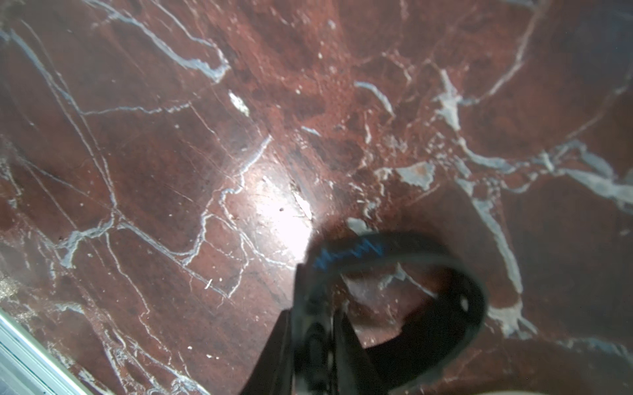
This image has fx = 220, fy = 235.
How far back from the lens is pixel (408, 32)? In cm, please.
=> 7.5 cm
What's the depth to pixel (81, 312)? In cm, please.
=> 17.6 cm
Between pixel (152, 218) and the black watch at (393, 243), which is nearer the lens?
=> the black watch at (393, 243)
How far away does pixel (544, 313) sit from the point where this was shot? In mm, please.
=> 92 mm
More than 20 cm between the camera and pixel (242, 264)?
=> no
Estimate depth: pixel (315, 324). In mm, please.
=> 76 mm
